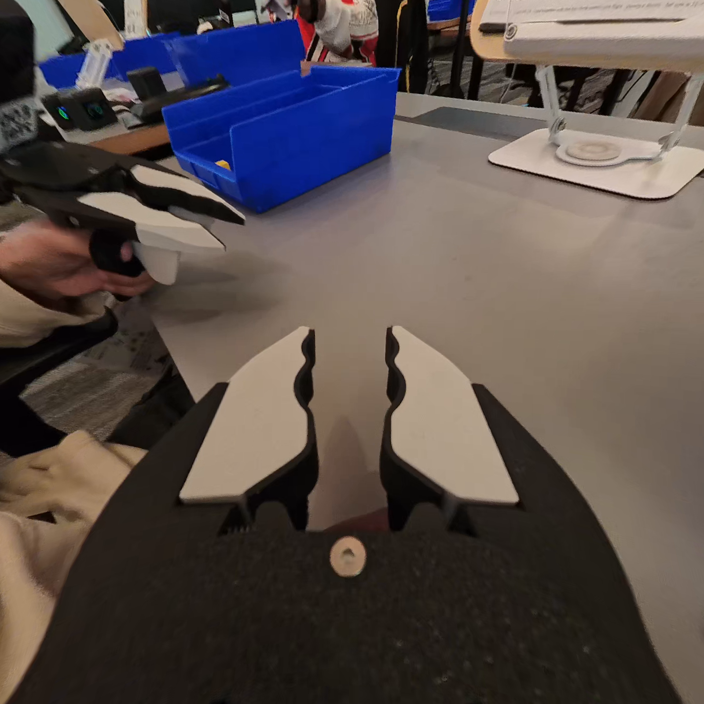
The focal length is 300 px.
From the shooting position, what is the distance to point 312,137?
0.386 meters

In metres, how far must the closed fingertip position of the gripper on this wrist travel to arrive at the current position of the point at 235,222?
0.189

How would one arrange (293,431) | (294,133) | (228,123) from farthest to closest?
1. (228,123)
2. (294,133)
3. (293,431)

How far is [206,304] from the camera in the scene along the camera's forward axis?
291 millimetres

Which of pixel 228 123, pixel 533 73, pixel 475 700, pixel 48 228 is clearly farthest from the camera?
pixel 533 73

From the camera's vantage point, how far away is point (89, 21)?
0.839 metres

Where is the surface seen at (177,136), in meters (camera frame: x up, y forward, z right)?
(0.328, 0.449, -0.265)

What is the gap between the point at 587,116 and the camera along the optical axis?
511 millimetres

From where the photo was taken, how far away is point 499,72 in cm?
320.8

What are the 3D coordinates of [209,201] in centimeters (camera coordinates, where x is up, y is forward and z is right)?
(12.8, 25.0, -12.1)

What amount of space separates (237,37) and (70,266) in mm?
801

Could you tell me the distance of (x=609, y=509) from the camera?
0.493 feet

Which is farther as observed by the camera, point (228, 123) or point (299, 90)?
point (299, 90)

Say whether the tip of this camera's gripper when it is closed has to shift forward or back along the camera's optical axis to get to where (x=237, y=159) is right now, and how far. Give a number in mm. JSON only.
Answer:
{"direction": "forward", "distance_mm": 197}

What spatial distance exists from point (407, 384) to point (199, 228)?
0.211 m

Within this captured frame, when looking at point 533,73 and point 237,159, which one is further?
point 533,73

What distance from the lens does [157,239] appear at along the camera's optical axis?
213mm

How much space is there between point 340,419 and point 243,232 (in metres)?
0.297

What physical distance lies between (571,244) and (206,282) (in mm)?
373

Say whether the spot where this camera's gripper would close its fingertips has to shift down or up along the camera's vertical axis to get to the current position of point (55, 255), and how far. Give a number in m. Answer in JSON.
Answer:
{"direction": "up", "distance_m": 0.067}

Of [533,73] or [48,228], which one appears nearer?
[48,228]

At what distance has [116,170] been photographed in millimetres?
235

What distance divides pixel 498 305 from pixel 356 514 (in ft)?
0.648

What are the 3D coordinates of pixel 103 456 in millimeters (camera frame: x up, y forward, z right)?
(-105, 295, -249)

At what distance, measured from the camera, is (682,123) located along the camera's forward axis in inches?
12.59

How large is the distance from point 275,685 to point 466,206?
0.417m

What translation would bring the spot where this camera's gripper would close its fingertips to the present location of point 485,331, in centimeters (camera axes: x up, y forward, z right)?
(0.6, 9.0, 10.6)
